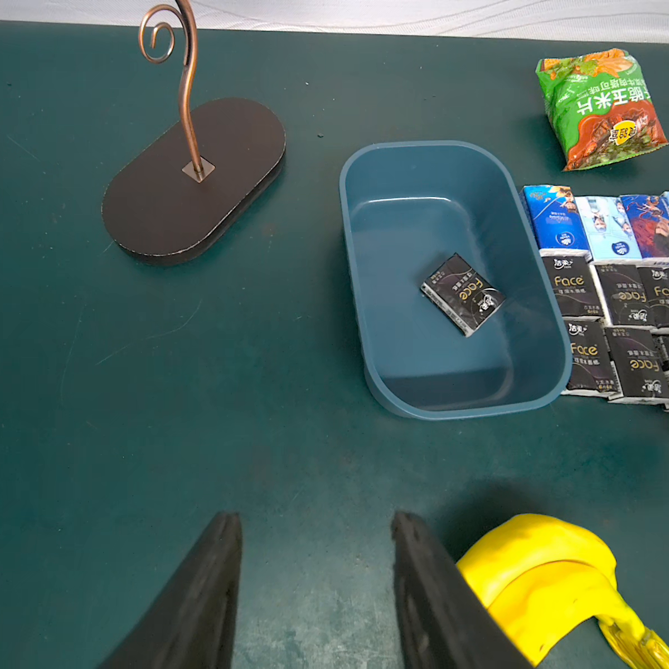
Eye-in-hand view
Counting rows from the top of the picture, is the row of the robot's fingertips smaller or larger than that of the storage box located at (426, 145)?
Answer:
Larger.
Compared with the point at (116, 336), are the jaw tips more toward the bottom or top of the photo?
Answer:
Bottom.
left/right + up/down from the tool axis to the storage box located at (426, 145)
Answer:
Right 102 mm / up 70 mm.
